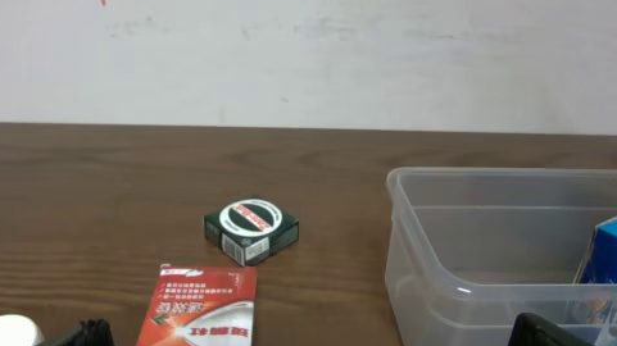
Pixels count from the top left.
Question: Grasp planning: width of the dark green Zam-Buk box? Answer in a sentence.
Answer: For the dark green Zam-Buk box, the width is 0.067 meters.

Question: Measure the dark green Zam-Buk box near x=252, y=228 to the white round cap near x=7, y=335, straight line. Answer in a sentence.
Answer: The dark green Zam-Buk box near x=252, y=228 and the white round cap near x=7, y=335 are 0.215 meters apart.

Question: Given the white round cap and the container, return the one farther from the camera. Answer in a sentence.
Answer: Comparing how far the white round cap and the container are from the camera, the farther is the container.

